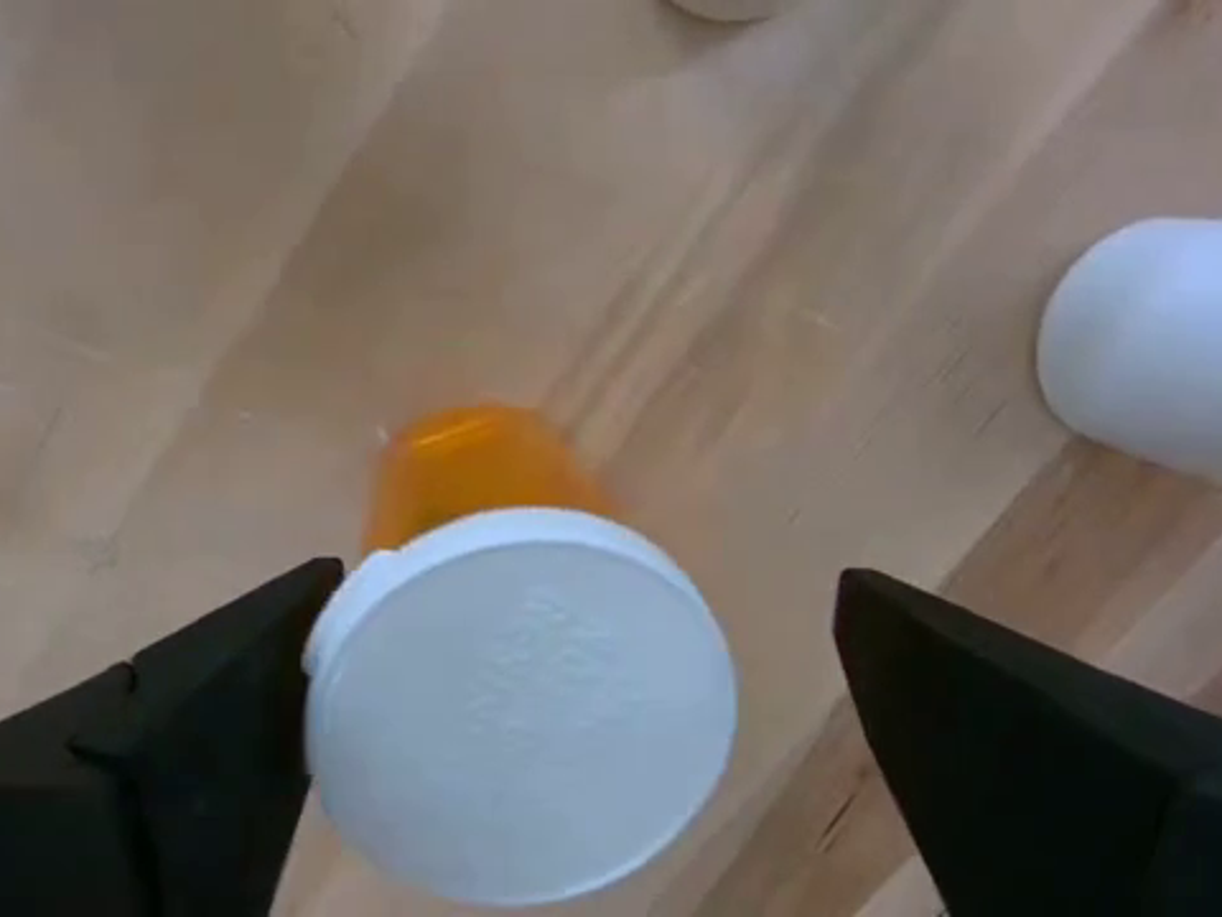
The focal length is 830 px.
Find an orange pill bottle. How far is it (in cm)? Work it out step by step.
Position in the image: (523, 689)
Edges: (333, 817), (644, 538)
Span in pixels = sqrt((644 - 333)^2 + (817 - 538)^2) = 418 px
True span: about 4.2 cm
Distance from the camera = focal length * true span / span in pixels = 830 * 4.2 / 418 = 8.3 cm
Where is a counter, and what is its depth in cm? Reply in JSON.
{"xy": [14, 281], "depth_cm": 12.6}
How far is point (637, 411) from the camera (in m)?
0.144
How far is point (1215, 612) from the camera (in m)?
0.173
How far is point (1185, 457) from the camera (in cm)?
12.5
